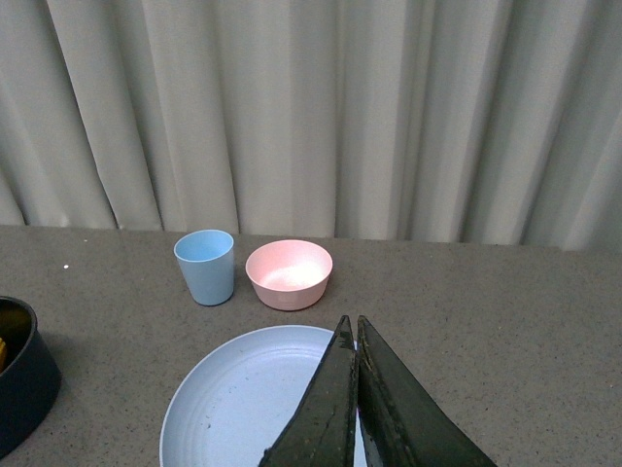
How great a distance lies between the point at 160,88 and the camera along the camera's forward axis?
0.552 metres

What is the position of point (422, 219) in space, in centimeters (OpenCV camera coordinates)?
(19.7, -3.3, 68.8)

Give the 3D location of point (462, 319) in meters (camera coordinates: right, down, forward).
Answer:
(0.197, 0.106, 0.504)

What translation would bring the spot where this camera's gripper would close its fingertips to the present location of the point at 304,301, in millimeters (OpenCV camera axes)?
(-17, 60, 409)

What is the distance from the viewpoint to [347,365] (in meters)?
0.080

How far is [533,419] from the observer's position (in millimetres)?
382

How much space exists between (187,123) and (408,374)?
22.73 inches

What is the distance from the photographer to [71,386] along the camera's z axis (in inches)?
16.62

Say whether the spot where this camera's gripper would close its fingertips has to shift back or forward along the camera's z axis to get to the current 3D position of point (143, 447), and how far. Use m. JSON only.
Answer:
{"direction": "forward", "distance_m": 0.263}

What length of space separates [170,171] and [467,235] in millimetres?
535

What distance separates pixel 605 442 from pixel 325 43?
55.5 centimetres

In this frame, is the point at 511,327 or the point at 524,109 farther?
the point at 524,109

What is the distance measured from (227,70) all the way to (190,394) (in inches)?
17.21

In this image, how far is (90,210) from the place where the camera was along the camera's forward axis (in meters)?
0.697

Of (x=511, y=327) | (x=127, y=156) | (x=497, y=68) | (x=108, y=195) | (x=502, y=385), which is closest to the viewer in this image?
(x=502, y=385)

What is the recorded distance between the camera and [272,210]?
0.667 m

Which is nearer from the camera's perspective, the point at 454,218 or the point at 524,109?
the point at 524,109

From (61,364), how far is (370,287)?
1.322ft

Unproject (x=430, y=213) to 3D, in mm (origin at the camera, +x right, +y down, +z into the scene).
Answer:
(206, -43, 672)

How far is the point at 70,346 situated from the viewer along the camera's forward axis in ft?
1.547

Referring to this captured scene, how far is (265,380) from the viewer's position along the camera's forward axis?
0.412m

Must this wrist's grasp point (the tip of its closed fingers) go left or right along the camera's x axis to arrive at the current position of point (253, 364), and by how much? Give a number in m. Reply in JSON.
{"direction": "left", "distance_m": 0.072}

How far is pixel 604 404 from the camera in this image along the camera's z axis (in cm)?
39.6

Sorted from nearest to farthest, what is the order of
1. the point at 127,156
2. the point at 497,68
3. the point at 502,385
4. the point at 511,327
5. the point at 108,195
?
the point at 502,385, the point at 511,327, the point at 497,68, the point at 127,156, the point at 108,195

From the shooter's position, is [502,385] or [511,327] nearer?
[502,385]

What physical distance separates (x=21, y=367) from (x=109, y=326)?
0.147 m

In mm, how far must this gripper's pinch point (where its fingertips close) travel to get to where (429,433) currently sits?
40
